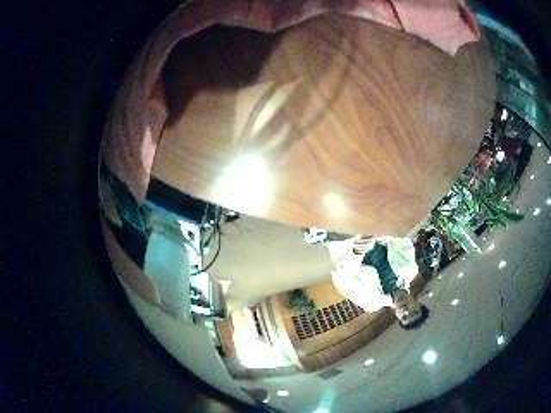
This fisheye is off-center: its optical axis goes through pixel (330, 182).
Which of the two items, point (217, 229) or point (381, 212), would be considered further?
point (217, 229)

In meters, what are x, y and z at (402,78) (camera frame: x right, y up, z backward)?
(0.050, 0.073, -0.067)

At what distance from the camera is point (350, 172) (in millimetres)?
102

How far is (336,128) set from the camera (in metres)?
0.076

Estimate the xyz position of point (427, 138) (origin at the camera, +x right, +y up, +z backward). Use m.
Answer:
(0.105, 0.047, -0.115)

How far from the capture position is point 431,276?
13.512ft

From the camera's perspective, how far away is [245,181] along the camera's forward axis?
0.237 ft

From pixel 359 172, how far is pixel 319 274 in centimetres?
369.7

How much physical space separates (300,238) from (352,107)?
1.683 metres

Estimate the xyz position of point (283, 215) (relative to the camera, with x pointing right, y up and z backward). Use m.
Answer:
(-0.040, -0.029, -0.103)

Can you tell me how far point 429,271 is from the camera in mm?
4266

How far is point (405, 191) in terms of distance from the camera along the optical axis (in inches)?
6.39

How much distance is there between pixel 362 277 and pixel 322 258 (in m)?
1.891

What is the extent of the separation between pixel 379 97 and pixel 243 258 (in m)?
2.125

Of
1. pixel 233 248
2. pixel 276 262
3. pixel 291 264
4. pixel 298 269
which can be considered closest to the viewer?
pixel 233 248

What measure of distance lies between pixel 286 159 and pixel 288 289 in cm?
462.3

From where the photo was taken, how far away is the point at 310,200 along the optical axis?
0.104 meters

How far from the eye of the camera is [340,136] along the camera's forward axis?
8.0 centimetres

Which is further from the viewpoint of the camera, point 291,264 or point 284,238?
point 291,264

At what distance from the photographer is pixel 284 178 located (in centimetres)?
8.3

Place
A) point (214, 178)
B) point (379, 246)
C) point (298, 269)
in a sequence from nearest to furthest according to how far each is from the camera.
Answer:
point (214, 178) → point (379, 246) → point (298, 269)

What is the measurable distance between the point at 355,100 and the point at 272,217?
0.345 ft
